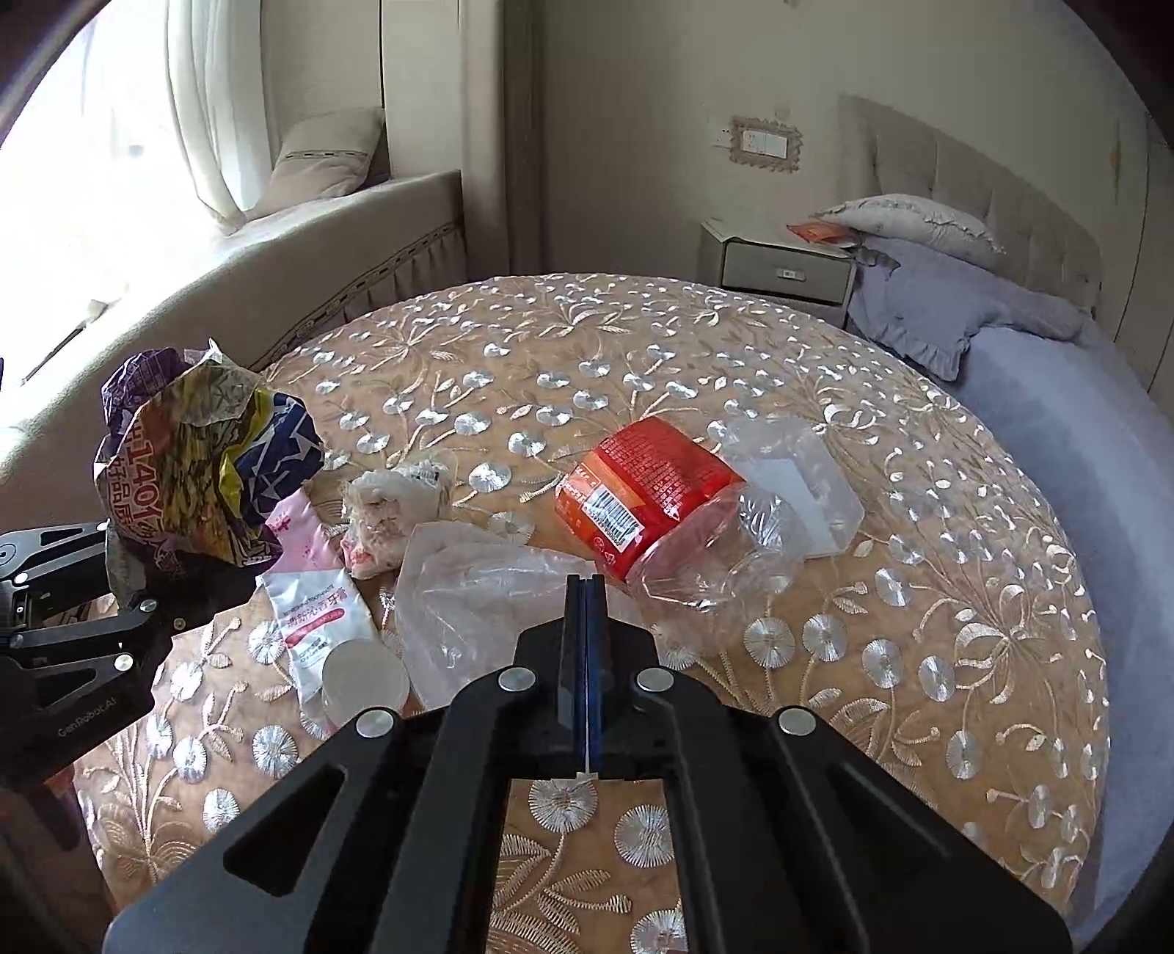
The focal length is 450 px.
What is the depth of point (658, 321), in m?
0.41
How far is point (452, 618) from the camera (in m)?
0.14
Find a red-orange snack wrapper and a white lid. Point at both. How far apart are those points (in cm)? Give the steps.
Red-orange snack wrapper: pixel (646, 478), depth ≈ 18.9 cm
White lid: pixel (365, 674), depth ≈ 12.4 cm
Offset in the image plane ≈ 11.5 cm
Depth offset = 18.9 - 12.4 = 6.5 cm
Distance = √(offset in the image plane² + depth offset²) = √(11.5² + 6.5²) = 13.2 cm
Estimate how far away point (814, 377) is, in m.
0.34
